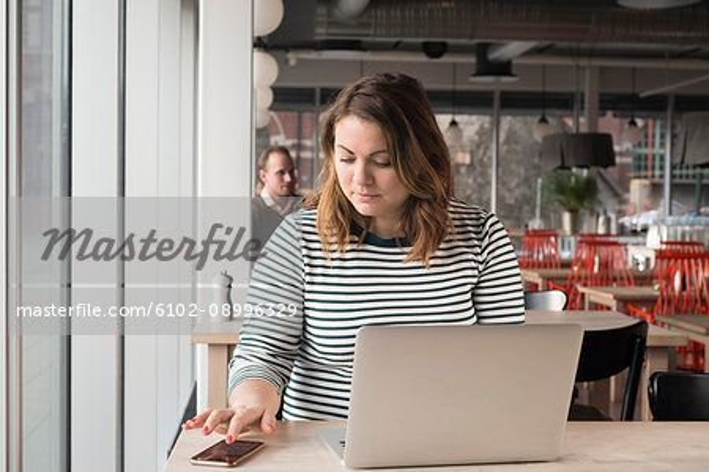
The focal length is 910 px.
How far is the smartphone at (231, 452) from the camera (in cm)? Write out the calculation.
Edges: (190, 462), (264, 443)
True span across the line of sight ≈ 13.0 cm
Span in pixels = sqrt((264 - 190)^2 + (462 - 443)^2) = 76 px
Depth = focal length * true span / span in pixels = 910 * 13.0 / 76 = 155.7 cm
